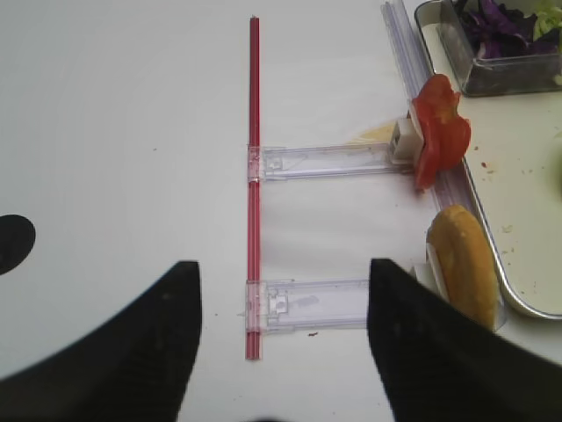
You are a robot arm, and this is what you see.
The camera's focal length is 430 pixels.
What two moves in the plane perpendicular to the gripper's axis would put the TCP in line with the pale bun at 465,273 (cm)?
10.8 cm to the right, 6.7 cm down
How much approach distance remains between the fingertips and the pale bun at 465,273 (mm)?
115 mm
